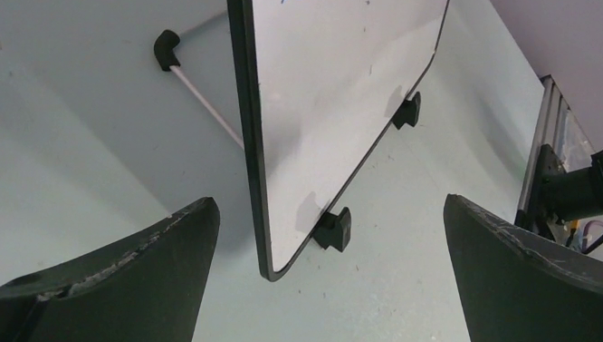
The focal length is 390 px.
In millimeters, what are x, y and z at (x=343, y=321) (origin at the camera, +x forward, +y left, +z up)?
(263, -29, -100)

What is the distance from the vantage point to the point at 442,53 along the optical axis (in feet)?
1.531

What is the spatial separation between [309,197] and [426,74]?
0.279 meters

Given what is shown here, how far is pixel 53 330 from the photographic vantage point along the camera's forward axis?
0.067 m

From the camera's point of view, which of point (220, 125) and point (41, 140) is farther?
point (220, 125)

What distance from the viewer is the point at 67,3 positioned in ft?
0.717

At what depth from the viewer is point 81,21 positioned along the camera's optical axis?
0.722 ft

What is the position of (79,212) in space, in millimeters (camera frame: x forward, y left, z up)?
(194, 104, -19)

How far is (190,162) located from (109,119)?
0.157 feet

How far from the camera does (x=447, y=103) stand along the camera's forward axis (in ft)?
1.431

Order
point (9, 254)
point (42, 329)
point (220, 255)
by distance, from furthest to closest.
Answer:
point (220, 255)
point (9, 254)
point (42, 329)

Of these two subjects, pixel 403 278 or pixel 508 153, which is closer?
pixel 403 278

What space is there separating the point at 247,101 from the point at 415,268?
0.797ft

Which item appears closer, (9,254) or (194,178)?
(9,254)

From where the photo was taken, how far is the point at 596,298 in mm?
59

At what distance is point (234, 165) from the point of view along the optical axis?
0.250 metres

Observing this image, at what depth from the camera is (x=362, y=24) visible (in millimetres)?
195

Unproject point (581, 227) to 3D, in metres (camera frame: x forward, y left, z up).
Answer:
(0.548, -0.419, -0.084)

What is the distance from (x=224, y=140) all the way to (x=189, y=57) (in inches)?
2.28

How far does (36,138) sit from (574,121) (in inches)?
33.22

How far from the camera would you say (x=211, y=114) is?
251 mm

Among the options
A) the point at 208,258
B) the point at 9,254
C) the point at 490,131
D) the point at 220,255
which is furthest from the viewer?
the point at 490,131

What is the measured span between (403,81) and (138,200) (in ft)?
0.734
